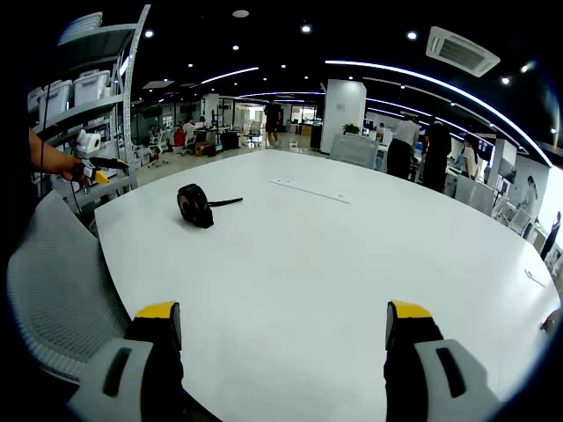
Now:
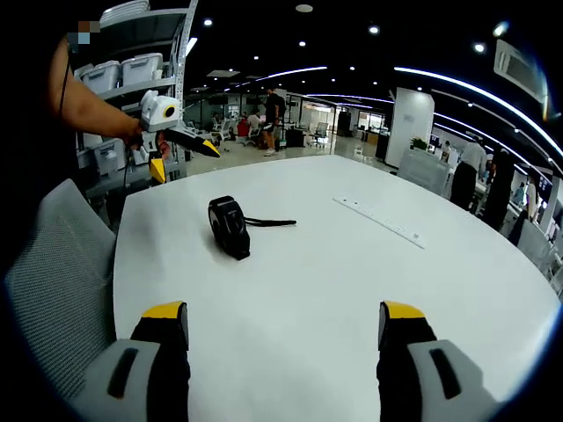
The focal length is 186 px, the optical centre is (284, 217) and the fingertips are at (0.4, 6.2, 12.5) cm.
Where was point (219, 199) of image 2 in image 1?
[186, 186]
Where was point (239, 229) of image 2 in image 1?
[204, 206]
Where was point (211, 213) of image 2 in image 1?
[181, 197]
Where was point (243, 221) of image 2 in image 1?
[206, 199]
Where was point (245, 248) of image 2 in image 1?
[210, 219]
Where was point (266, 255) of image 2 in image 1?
[225, 222]
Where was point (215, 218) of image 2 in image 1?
[185, 200]
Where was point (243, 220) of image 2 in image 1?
[206, 199]
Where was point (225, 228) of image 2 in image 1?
[194, 206]
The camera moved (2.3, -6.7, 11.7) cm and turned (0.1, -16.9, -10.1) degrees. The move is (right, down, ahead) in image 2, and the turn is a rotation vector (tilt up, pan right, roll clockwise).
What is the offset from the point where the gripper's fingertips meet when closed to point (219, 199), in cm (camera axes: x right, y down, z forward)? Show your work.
Same point in image 1: (186, 186)
Lens distortion: too large to triangulate
Estimated depth ≈ 31.4 cm
Right of the camera ≈ -11.5 cm
Down from the camera ≈ -3.2 cm
From the fingertips = (right, down, depth) - fingertips = (-11.5, -3.2, 31.4) - (0.4, 6.2, 12.5) = (-11.9, -9.4, 18.9) cm
Between the fingers? no
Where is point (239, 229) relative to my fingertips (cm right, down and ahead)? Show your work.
Same point in image 1: (204, 206)
Lens distortion: too large to triangulate
Estimated depth ≈ 29.9 cm
Right of the camera ≈ -7.4 cm
Down from the camera ≈ 2.1 cm
From the fingertips = (right, down, depth) - fingertips = (-7.4, 2.1, 29.9) - (0.4, 6.2, 12.5) = (-7.8, -4.1, 17.4) cm
Between the fingers? no
